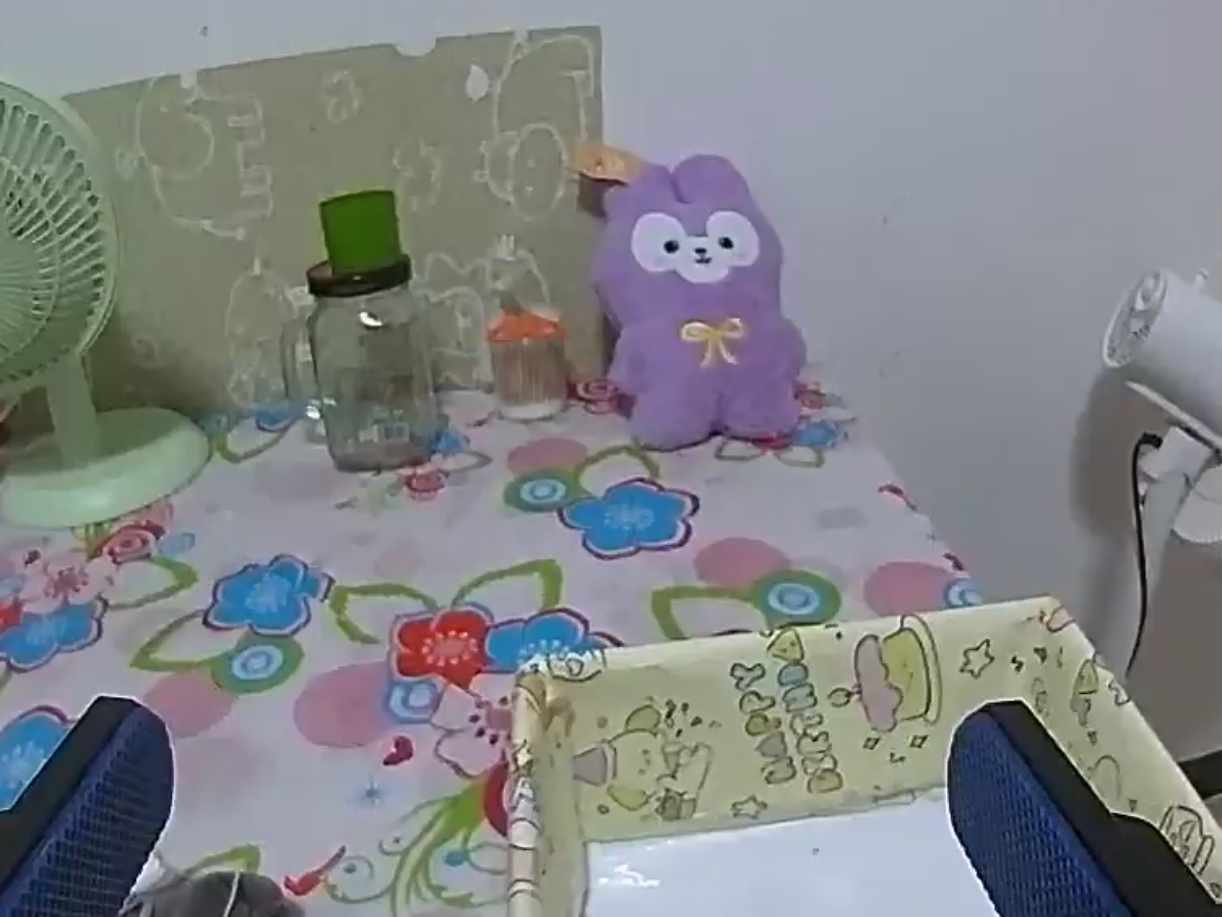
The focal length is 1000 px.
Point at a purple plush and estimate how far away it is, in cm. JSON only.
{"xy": [688, 267], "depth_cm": 68.9}
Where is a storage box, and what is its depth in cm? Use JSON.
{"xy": [813, 737], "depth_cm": 33.7}
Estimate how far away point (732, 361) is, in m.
0.675
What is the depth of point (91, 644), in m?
0.519
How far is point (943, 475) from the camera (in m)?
0.888
